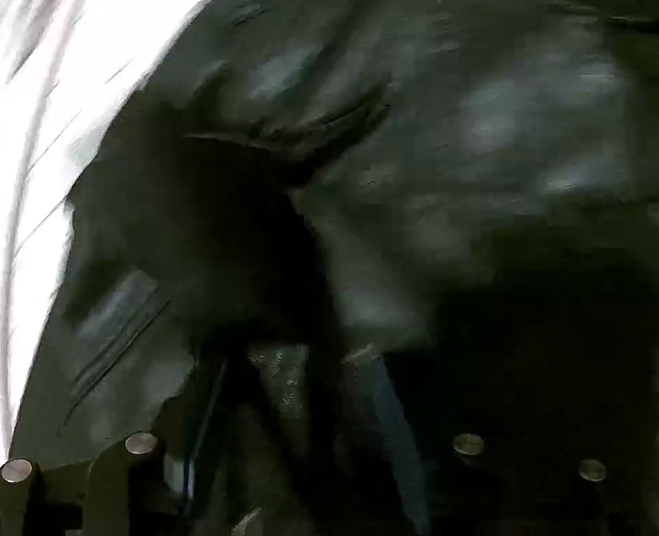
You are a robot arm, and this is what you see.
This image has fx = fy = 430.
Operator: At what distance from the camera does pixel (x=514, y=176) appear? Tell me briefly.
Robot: The camera is 8.7 cm from pixel (x=514, y=176).
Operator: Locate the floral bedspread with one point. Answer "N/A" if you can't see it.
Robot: N/A
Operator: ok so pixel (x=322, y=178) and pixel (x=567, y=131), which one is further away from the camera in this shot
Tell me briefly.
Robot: Pixel (x=322, y=178), it's more distant.
